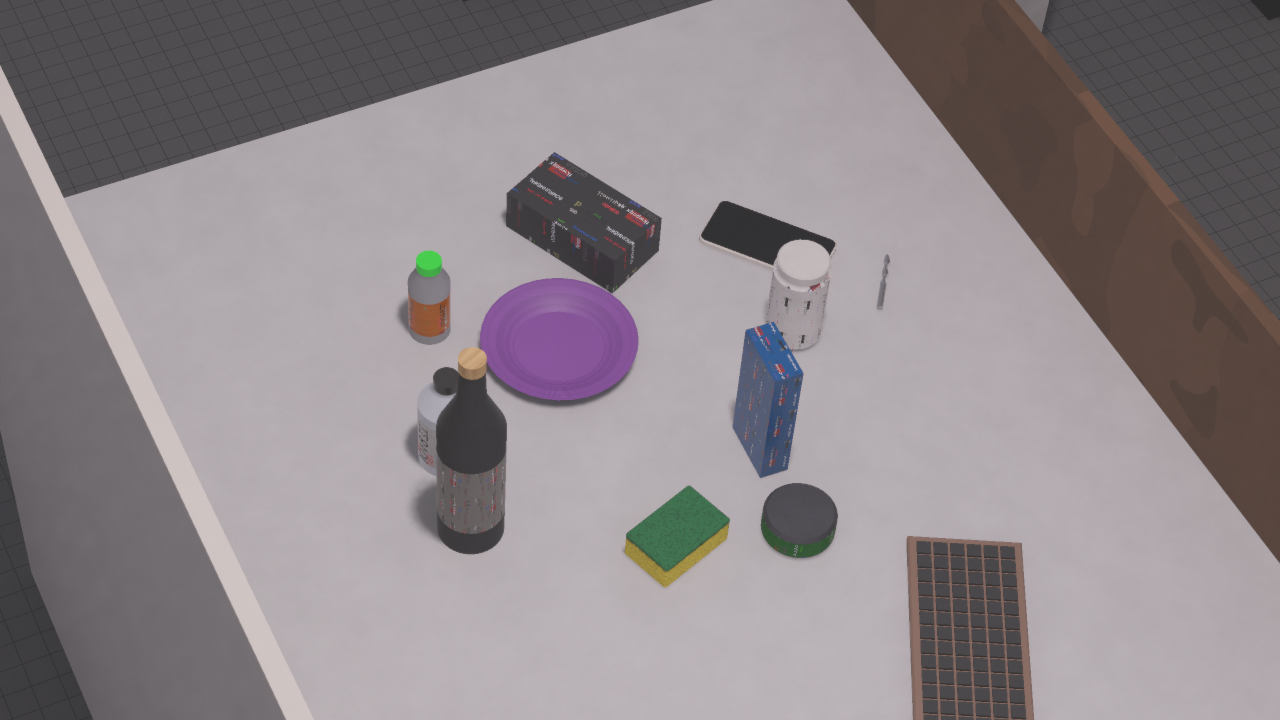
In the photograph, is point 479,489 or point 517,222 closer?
point 479,489

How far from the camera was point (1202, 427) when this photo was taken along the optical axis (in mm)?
3040

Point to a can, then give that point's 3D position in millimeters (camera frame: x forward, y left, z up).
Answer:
[799, 520], at (2936, -179, -180)

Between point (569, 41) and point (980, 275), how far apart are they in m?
1.47

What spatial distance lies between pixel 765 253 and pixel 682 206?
0.13 metres

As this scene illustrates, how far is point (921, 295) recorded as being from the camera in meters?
3.21

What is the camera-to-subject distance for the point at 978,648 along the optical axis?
2.86 m

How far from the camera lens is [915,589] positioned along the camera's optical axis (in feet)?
9.55

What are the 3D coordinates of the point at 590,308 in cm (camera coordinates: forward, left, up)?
(314.9, 6.0, 6.2)

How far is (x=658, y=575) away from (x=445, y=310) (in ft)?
1.40

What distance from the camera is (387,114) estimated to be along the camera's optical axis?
3349 mm

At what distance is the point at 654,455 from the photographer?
3027 mm

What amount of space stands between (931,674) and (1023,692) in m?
0.10

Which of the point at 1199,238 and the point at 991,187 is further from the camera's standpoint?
the point at 991,187

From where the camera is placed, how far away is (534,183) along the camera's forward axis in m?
3.20

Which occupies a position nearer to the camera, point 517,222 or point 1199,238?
point 1199,238

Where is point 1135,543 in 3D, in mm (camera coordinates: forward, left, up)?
(2985, -566, -210)

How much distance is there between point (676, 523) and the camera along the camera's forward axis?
114.98 inches
